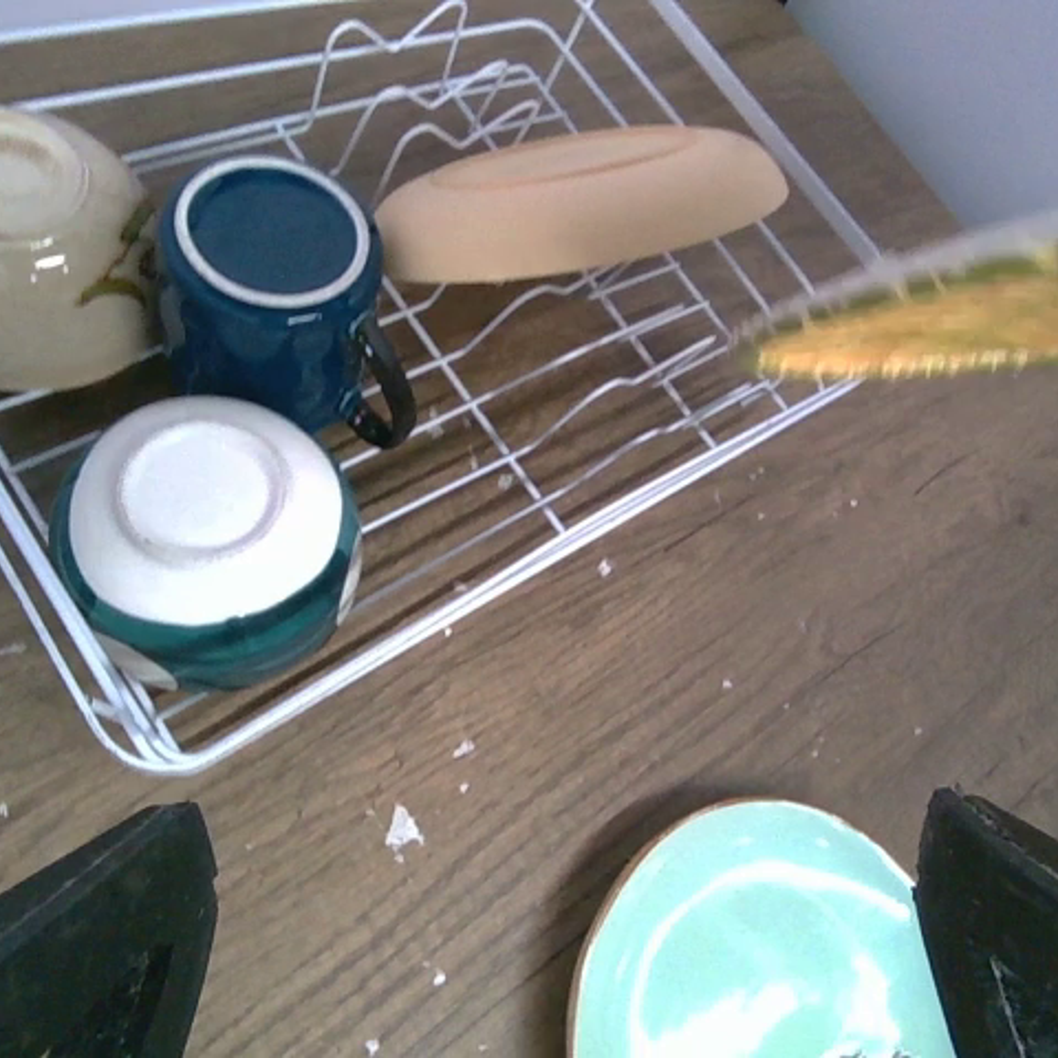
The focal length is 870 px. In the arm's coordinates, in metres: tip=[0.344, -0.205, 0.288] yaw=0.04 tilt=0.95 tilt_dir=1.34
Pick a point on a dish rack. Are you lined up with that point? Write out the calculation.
Dish rack: pixel (578, 395)
Where the gripper would land if lowered vertically: (311, 934)
Gap right in the picture ≈ 0.111 m
Gap up in the picture ≈ 0.271 m
Picture right, in the arm's axes = (cos(yaw), sin(yaw)) = (cos(0.04), sin(0.04)) = (0.999, 0.040)
Picture up, in the arm's axes = (-sin(yaw), cos(yaw)) = (-0.040, 0.999)
Move = gap right · picture right + gap up · picture up = 0.111 · (0.999, 0.040) + 0.271 · (-0.040, 0.999) = (0.100, 0.275) m
New position = tip + move = (0.344, -0.205) + (0.100, 0.275) = (0.444, 0.070) m
Length of the move = √(0.100² + 0.275²) = 0.293 m
Lined up (within 0.02 m)? 0.293 ≥ 0.02, so no
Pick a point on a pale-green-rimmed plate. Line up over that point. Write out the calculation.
Pale-green-rimmed plate: pixel (759, 935)
Where the gripper would land if lowered vertically: (311, 934)
Gap right in the picture ≈ 0.192 m
Gap up in the picture ≈ 0.000 m
Picture right, in the arm's axes = (cos(yaw), sin(yaw)) = (cos(0.04), sin(0.04)) = (0.999, 0.040)
Picture up, in the arm's axes = (-sin(yaw), cos(yaw)) = (-0.040, 0.999)
Move = gap right · picture right + gap up · picture up = 0.192 · (0.999, 0.040) + 0.000 · (-0.040, 0.999) = (0.192, 0.008) m
New position = tip + move = (0.344, -0.205) + (0.192, 0.008) = (0.536, -0.197) m
Length of the move = √(0.192² + 0.008²) = 0.192 m
Lined up to begin with (within 0.02 m)? 0.192 ≥ 0.02, so no
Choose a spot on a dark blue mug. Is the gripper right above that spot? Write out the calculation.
Dark blue mug: pixel (270, 252)
Where the gripper would land if lowered vertically: (311, 934)
Gap right in the picture ≈ -0.053 m
Gap up in the picture ≈ 0.226 m
Picture right, in the arm's axes = (cos(yaw), sin(yaw)) = (cos(0.04), sin(0.04)) = (0.999, 0.040)
Picture up, in the arm's axes = (-sin(yaw), cos(yaw)) = (-0.040, 0.999)
Move = gap right · picture right + gap up · picture up = -0.053 · (0.999, 0.040) + 0.226 · (-0.040, 0.999) = (-0.062, 0.224) m
New position = tip + move = (0.344, -0.205) + (-0.062, 0.224) = (0.282, 0.019) m
Length of the move = √((-0.062)² + 0.224²) = 0.232 m
Lined up (within 0.02 m)? 0.232 ≥ 0.02, so no
